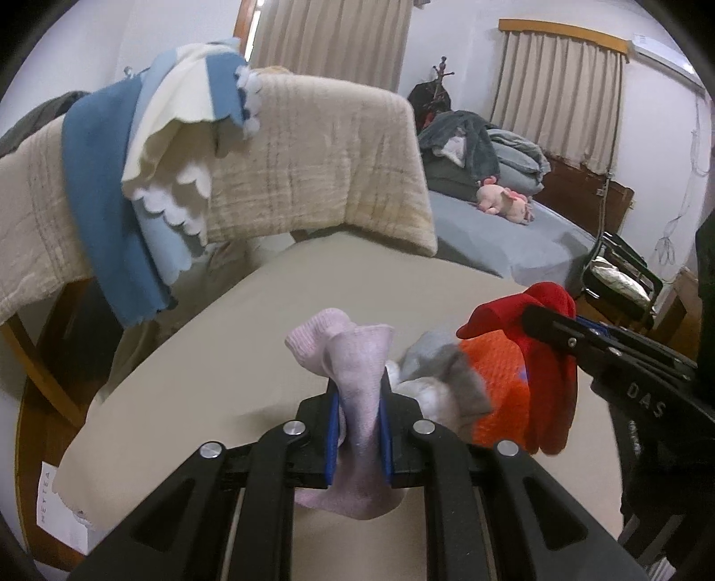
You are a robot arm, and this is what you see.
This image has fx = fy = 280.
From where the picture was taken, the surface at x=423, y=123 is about 2233 millimeters away.
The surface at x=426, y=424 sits 79 millimeters from the camera.
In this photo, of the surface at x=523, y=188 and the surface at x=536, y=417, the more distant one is the surface at x=523, y=188.
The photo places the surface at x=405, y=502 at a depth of 170 millimeters.
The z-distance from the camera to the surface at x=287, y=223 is 434 millimeters.
